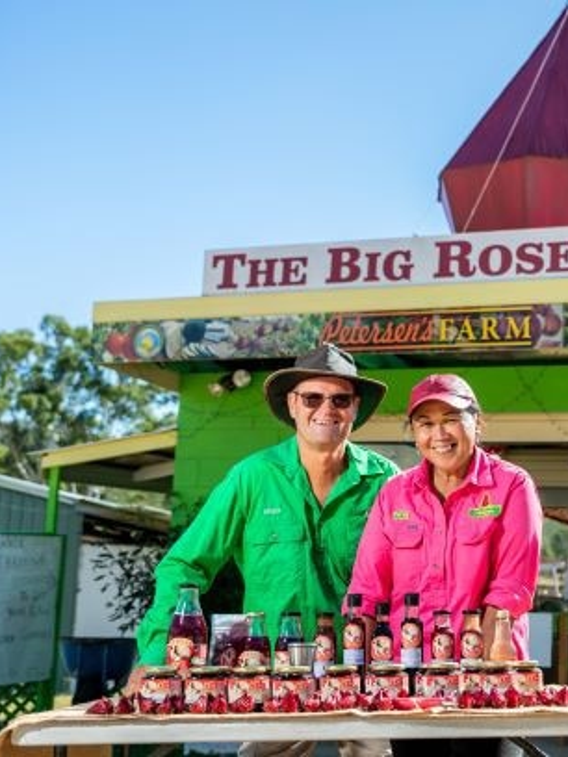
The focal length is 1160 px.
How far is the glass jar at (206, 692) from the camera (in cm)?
327.3
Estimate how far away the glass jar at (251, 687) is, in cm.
327.3
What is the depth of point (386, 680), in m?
3.342
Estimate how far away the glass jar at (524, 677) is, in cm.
338.4
